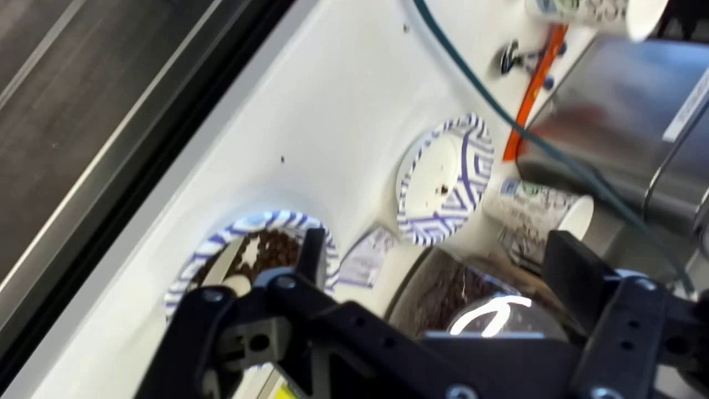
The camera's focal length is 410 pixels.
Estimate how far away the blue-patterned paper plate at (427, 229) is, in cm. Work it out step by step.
True size ≈ 14.8 cm
Opposite edges: (403, 236), (483, 121)
Apparent size = sqrt((483 - 403)^2 + (236 - 121)^2) = 140 px
Distance from the camera = focal length * true size / apparent size = 410 * 14.8 / 140 = 43.3 cm
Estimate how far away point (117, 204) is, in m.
0.300
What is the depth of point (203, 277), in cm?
32.5
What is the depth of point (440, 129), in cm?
41.6
